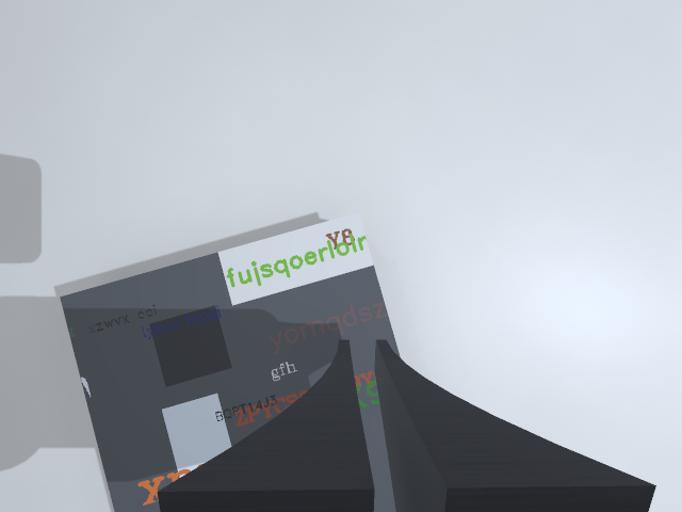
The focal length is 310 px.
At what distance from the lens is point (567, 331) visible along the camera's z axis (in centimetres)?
15.1

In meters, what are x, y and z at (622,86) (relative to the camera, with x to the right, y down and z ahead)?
(0.140, -0.084, 0.155)

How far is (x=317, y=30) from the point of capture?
0.155 metres

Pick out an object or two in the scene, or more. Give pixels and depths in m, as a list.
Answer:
- book [225,352]: 0.128 m

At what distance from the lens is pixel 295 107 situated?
0.154m

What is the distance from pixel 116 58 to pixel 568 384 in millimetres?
271

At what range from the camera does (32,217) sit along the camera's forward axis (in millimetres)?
151

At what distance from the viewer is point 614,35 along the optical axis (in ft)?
0.512

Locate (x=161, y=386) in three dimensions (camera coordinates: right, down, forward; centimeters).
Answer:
(-7.3, 5.3, 12.7)

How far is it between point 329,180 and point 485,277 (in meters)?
0.089

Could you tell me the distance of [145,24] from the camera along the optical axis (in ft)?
0.508

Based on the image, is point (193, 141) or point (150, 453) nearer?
point (150, 453)

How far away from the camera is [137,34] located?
0.507ft

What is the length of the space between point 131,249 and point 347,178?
0.361ft

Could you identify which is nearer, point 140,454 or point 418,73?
point 140,454

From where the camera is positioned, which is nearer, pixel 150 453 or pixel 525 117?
pixel 150 453

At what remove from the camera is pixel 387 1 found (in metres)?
0.156
